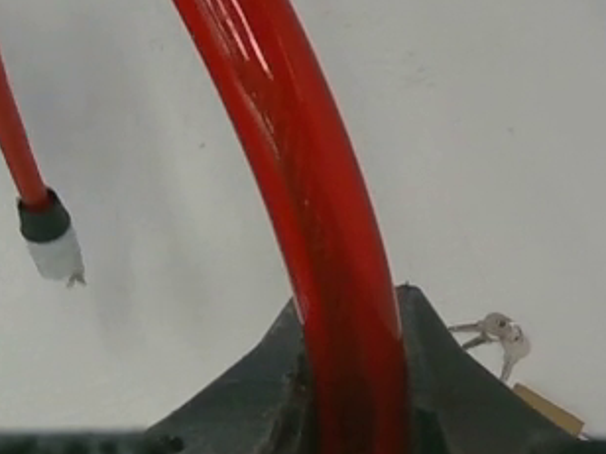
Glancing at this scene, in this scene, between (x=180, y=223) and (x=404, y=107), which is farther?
(x=404, y=107)

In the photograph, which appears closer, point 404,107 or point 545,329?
point 545,329

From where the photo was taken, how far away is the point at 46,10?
731mm

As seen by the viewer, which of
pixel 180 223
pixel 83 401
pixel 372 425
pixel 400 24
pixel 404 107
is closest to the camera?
pixel 372 425

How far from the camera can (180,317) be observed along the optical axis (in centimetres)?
55.3

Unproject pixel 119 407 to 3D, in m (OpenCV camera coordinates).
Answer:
(-0.120, 0.119, 0.520)

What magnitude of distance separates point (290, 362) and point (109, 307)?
480mm

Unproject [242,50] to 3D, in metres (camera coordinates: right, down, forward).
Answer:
(-0.007, -0.021, 0.091)

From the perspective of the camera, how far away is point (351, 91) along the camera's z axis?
66.1 cm

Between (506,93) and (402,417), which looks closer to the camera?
(402,417)

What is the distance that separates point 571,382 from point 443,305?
10.2 cm

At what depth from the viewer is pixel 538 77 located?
66.2 centimetres

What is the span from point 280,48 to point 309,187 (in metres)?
0.02

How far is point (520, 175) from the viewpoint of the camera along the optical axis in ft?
1.99

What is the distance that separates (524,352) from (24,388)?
0.34 metres

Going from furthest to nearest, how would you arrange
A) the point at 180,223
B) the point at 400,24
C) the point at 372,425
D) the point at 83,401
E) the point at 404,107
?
1. the point at 400,24
2. the point at 404,107
3. the point at 180,223
4. the point at 83,401
5. the point at 372,425

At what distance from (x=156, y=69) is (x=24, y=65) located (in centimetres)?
11.7

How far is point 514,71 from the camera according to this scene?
667 millimetres

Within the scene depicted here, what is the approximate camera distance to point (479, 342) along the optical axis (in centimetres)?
52.9

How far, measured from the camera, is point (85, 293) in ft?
1.86

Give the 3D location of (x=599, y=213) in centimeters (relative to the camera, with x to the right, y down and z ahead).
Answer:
(23.3, -1.1, 58.3)

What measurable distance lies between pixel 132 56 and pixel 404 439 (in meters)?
0.64

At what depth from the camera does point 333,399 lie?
104mm
